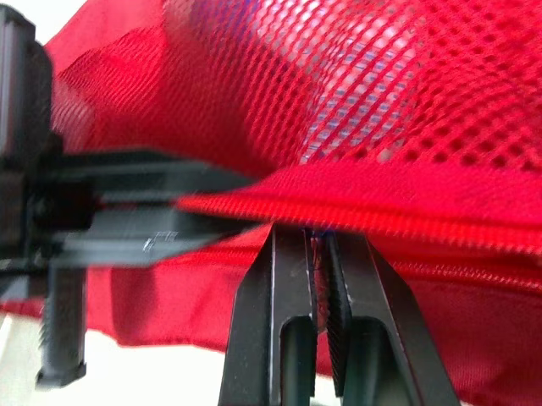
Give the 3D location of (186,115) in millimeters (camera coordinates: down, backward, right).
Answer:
(-41, -154, -40)

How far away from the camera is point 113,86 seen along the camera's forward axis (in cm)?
17.2

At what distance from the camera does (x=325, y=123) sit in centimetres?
9.8

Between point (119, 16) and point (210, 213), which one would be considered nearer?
point (210, 213)

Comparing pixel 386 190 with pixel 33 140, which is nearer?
pixel 386 190

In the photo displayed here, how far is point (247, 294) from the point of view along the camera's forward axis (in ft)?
0.214

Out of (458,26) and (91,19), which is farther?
(91,19)

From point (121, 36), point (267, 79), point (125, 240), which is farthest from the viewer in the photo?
point (121, 36)

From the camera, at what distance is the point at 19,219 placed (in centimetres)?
8.5

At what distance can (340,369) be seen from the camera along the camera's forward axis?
0.215 ft

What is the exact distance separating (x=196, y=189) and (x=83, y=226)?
0.034 meters

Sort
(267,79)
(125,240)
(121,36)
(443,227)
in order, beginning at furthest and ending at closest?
(121,36)
(267,79)
(125,240)
(443,227)

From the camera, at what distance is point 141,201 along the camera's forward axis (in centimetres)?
8.7

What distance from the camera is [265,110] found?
5.09 inches

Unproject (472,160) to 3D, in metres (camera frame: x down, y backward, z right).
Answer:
(-0.009, -0.069, 0.042)

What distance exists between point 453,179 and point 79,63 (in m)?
0.205

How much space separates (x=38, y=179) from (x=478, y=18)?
12.9cm

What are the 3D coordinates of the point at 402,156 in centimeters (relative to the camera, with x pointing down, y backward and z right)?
(-1.1, -7.7, 3.0)

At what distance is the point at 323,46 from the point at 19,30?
0.088 meters

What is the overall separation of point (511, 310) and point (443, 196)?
0.182ft

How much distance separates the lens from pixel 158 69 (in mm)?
163

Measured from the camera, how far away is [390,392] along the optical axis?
0.056 metres

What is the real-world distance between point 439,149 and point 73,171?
9.4 cm
